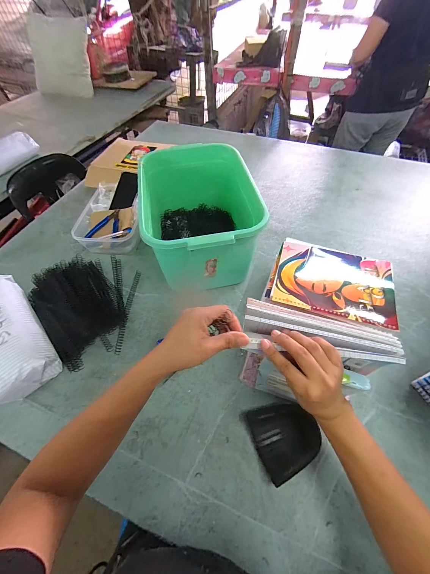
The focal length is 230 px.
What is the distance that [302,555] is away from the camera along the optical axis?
0.319 m

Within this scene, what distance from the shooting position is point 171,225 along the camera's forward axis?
0.663 meters

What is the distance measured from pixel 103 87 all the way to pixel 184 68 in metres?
0.683

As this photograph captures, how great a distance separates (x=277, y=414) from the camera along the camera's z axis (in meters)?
0.393

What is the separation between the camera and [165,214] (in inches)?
27.12

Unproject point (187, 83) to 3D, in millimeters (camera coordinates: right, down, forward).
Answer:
(-236, -1722, 1974)

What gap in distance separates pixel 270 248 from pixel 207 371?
36.6cm

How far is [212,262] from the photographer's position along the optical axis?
47.1 centimetres

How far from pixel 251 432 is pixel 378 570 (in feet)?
0.723

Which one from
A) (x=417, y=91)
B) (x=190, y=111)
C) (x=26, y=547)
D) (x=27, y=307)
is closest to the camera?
(x=26, y=547)

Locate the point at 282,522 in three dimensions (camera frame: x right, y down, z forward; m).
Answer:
(0.097, 0.340, 0.337)

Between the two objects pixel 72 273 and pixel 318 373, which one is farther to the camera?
pixel 72 273

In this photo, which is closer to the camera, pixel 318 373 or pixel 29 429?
pixel 318 373

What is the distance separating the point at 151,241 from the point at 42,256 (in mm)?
469

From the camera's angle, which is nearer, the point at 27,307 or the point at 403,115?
the point at 27,307

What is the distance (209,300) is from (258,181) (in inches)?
19.97

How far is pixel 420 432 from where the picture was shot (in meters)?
0.387

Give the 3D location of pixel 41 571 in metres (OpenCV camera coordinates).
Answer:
(-0.151, 0.248, 0.203)

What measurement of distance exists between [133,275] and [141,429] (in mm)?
340

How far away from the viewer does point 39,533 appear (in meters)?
0.214

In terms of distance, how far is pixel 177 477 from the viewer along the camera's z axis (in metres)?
0.368

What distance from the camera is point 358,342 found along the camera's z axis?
0.294 metres

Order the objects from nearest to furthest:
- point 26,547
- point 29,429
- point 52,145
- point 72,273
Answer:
point 26,547, point 29,429, point 72,273, point 52,145
